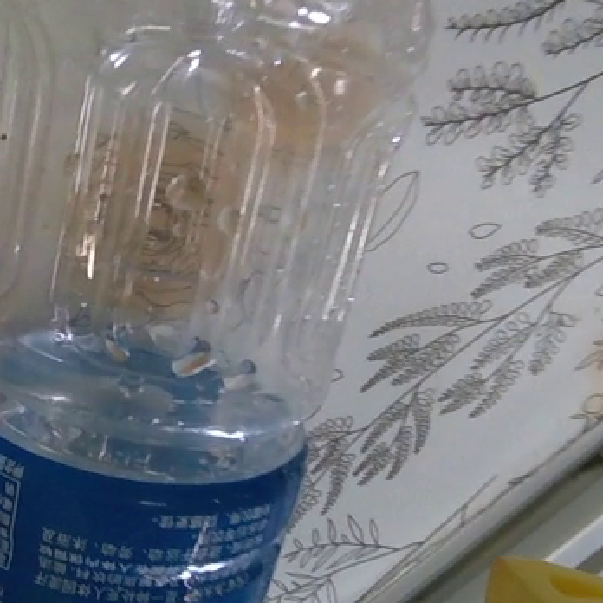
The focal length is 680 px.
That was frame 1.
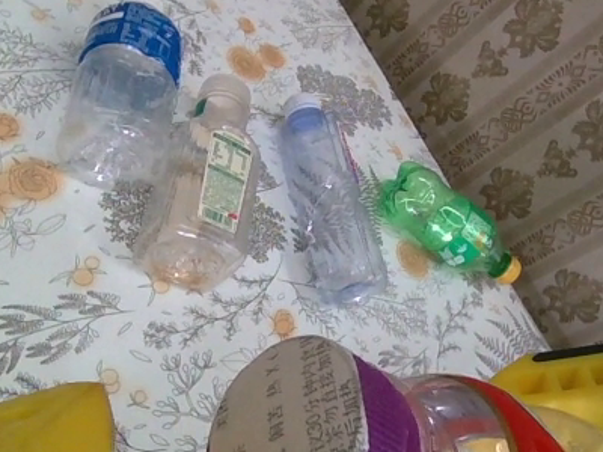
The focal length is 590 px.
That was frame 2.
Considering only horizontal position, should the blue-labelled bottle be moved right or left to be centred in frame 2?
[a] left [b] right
[b]
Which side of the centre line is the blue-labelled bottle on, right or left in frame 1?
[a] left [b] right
[a]
